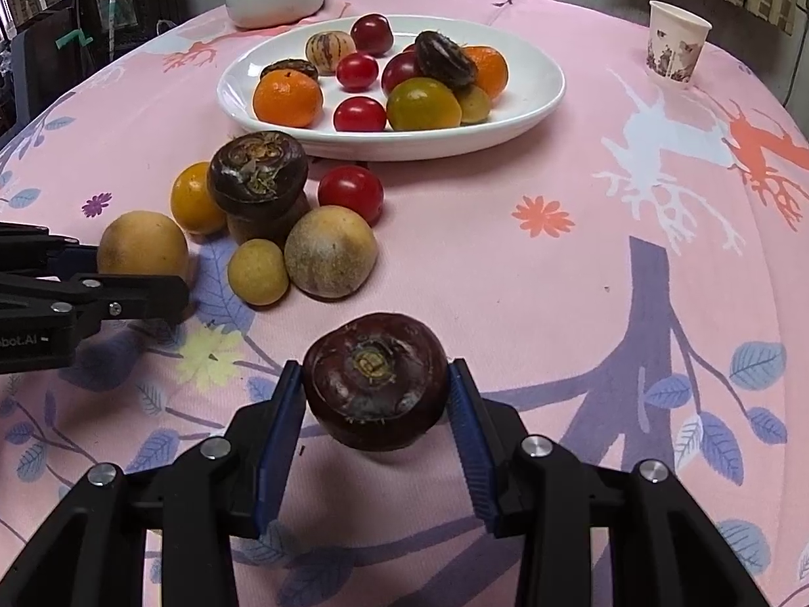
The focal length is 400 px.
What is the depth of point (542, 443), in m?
0.075
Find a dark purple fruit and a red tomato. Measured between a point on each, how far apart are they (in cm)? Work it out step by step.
Dark purple fruit: pixel (377, 374), depth ≈ 10.6 cm
Red tomato: pixel (352, 188), depth ≈ 18.8 cm
Gap across the image ≈ 6.8 cm
Depth gap = 18.8 - 10.6 = 8.2 cm
Total distance = √(gap across the image² + depth gap²) = √(6.8² + 8.2²) = 10.7 cm
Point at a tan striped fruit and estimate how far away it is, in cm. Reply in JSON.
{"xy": [326, 48], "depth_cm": 28.8}
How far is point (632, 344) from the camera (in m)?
0.148
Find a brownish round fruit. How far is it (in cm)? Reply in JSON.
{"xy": [140, 241], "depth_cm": 15.3}
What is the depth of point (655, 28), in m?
0.286
